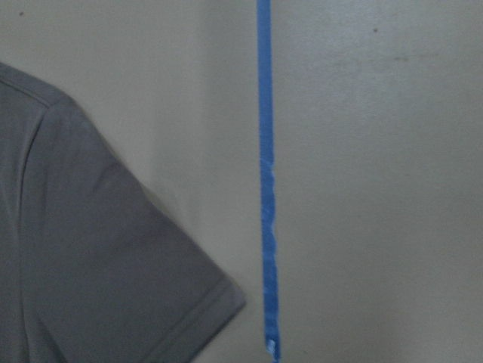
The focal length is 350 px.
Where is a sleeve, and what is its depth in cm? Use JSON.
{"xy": [126, 290], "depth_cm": 25.8}
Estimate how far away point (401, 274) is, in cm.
21.8
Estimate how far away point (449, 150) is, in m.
0.218
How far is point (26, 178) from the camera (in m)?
0.285
